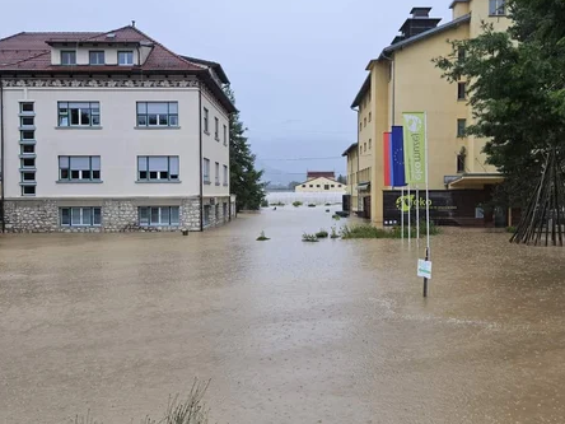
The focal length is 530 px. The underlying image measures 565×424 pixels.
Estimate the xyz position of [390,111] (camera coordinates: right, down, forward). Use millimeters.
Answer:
(6876, -6432, 33750)

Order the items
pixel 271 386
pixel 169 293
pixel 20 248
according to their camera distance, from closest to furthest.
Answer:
pixel 271 386 → pixel 169 293 → pixel 20 248

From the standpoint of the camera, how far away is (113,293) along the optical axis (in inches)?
438

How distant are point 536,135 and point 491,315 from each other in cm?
611

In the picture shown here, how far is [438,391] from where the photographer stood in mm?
5405

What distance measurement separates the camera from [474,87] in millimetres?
19334

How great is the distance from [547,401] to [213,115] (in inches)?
1198

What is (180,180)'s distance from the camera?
29.4 metres

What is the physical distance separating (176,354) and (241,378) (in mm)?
1278

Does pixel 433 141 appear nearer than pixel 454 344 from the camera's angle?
No

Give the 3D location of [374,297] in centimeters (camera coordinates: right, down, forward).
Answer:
(180, 166, 1034)

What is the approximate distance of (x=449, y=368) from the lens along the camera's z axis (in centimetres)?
610

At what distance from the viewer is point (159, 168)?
2944cm

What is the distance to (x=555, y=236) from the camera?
20658mm

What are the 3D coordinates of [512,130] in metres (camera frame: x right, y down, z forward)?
(8.94, -3.17, 20.53)

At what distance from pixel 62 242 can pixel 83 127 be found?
328 inches

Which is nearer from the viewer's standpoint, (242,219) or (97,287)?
(97,287)

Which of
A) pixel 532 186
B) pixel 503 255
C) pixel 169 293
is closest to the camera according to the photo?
pixel 169 293

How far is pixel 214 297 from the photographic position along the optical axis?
34.6 feet

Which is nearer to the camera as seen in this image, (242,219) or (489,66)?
(489,66)

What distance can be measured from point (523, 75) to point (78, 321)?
994 cm

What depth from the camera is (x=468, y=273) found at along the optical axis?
13.3 m

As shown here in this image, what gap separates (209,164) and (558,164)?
19.3 m
